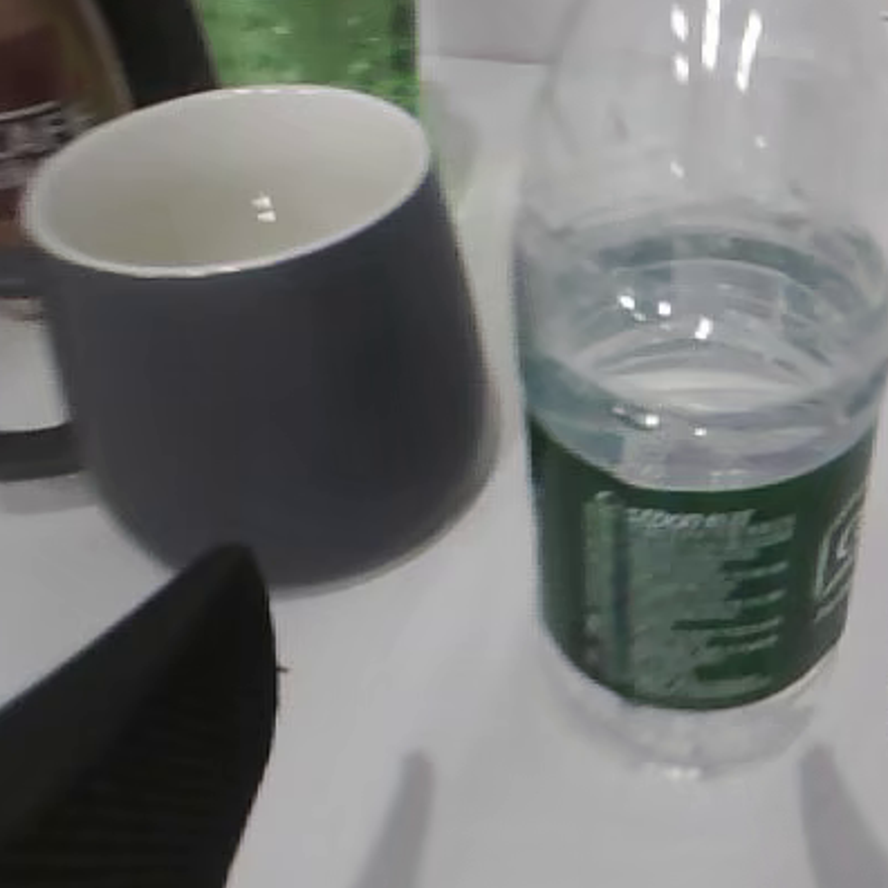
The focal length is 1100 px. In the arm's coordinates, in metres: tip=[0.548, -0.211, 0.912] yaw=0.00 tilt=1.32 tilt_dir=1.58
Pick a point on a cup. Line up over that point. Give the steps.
Cup: at (243, 265)
Spot straight below the gripper: below the picture
Error right in the picture ≈ -0.058 m
Error up in the picture ≈ 0.086 m
Picture right, in the arm's axes = (cos(yaw), sin(yaw)) = (cos(0.00), sin(0.00)) = (1.000, 0.000)
Picture up, in the arm's axes = (-sin(yaw), cos(yaw)) = (0.000, 1.000)
Move = error right × picture right + error up × picture up = -0.058 × (1.000, 0.000) + 0.086 × (0.000, 1.000) = (-0.058, 0.086) m
Goal = tip + move = (0.548, -0.211) + (-0.058, 0.086) = (0.490, -0.125) m
Distance to move = √((-0.058)² + 0.086²) = 0.104 m
Lined up before moving (within 0.02 m)? 0.104 ≥ 0.02, so no
